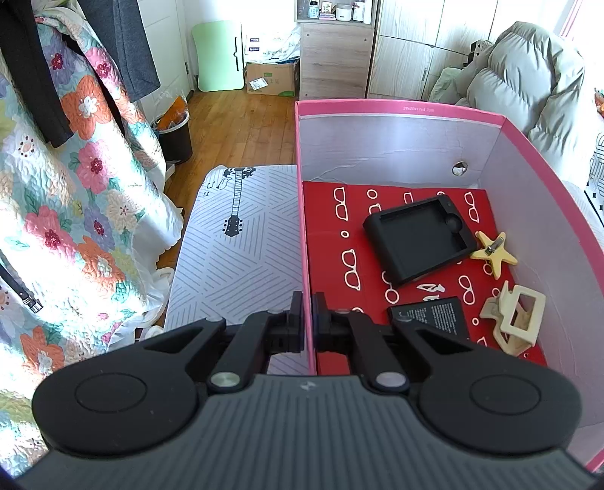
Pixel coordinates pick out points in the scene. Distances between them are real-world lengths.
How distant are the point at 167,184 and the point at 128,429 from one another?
1.449m

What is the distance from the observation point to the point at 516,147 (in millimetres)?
195

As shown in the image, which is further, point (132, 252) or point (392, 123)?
point (132, 252)

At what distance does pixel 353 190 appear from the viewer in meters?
0.245

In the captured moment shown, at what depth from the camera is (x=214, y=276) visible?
0.749 feet

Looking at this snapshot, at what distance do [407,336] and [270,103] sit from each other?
1.975 metres

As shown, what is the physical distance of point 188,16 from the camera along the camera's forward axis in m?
1.442

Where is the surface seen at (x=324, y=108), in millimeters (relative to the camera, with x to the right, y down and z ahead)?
(14, -95, 199)

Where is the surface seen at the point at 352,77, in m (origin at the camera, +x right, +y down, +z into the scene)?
(0.297, -1.017, 1.603)

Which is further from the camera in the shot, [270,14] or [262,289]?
[270,14]

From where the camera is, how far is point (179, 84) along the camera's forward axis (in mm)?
1667

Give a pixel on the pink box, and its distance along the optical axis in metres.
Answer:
(400, 107), 0.201 metres

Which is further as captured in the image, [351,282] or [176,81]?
[176,81]

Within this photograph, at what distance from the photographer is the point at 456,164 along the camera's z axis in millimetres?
250

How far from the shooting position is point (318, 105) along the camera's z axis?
0.645ft

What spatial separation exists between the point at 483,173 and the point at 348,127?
163 mm

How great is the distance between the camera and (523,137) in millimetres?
182

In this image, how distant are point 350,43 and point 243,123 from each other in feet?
2.762
